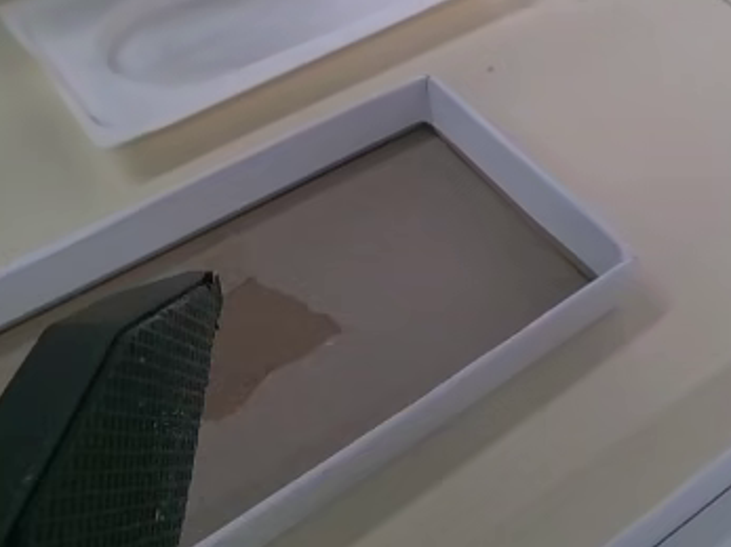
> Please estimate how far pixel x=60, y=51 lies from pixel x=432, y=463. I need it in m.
~0.210 meters
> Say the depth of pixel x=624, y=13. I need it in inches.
~12.5 inches
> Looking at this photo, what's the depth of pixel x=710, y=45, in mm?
~302 millimeters
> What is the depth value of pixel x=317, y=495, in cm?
~19.5 centimeters
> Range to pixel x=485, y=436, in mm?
~205 millimeters
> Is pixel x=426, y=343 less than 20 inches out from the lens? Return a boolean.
True
